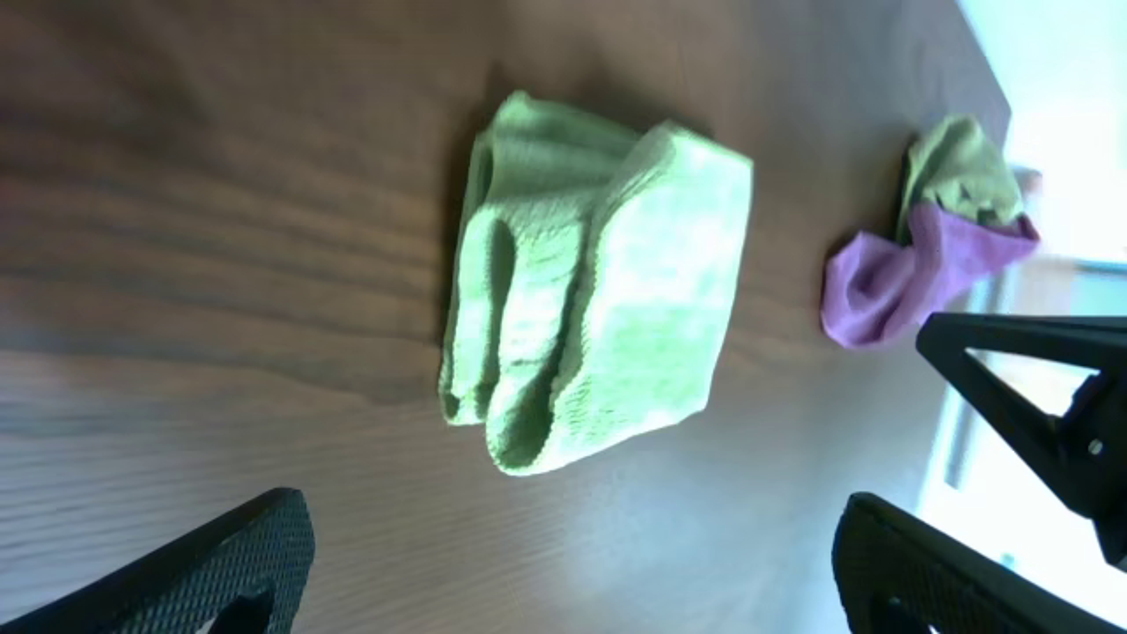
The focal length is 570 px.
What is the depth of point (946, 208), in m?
0.523
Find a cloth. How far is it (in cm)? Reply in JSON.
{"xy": [601, 245], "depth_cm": 19.0}
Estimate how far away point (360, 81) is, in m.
0.170
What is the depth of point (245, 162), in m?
0.152
